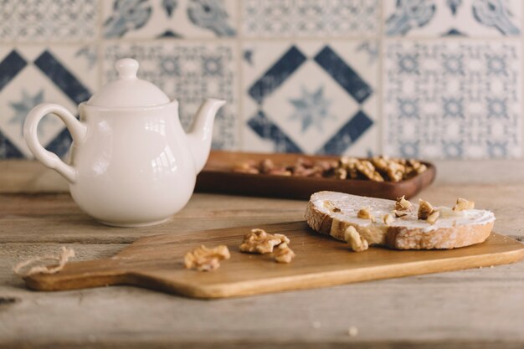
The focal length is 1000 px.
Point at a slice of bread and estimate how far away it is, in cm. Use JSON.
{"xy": [398, 228], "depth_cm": 80.4}
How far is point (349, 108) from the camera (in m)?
1.201
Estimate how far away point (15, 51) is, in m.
1.195
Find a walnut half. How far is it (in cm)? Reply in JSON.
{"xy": [261, 241], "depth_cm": 80.6}
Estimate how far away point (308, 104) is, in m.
1.202
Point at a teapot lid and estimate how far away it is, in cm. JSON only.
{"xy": [128, 89], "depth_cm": 87.7}
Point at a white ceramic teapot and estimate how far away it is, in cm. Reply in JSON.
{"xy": [129, 151], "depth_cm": 86.3}
